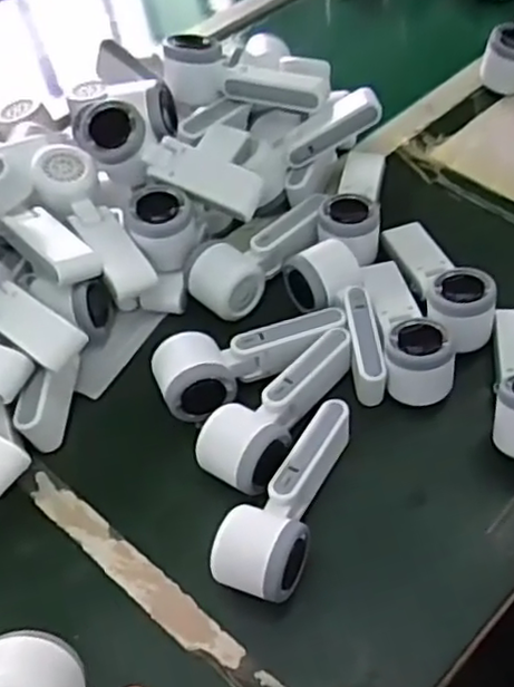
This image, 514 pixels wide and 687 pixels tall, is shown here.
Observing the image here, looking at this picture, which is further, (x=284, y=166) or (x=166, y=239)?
(x=284, y=166)

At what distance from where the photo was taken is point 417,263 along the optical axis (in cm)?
67.3

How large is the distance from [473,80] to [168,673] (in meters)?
0.74

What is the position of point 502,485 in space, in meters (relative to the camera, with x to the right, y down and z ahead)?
(0.197, 0.113, 0.540)

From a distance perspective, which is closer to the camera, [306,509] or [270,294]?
[306,509]

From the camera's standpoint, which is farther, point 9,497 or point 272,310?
point 272,310

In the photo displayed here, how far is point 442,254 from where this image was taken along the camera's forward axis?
0.67 metres

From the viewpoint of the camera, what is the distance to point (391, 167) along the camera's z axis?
30.59 inches

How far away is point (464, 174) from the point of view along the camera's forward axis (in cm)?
78.8

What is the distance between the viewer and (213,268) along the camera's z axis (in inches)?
25.99

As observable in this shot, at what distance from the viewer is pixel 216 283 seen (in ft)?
2.14

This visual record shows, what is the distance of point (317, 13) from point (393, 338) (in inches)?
27.79

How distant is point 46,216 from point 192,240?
0.412 feet

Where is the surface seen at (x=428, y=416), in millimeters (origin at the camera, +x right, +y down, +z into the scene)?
(147, 63, 592)

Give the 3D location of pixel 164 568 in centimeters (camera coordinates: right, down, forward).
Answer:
(-6.9, 16.8, 51.9)

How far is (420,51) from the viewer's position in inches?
45.22

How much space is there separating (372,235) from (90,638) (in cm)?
43.8

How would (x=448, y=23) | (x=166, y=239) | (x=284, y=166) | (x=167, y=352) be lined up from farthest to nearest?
(x=448, y=23)
(x=284, y=166)
(x=166, y=239)
(x=167, y=352)

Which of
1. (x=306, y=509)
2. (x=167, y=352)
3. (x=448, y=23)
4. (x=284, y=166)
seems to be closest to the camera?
(x=306, y=509)

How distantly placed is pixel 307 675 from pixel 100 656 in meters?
0.15

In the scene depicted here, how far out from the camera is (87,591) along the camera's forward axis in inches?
20.34

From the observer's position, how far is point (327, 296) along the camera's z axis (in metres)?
0.64

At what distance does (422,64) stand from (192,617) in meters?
0.95
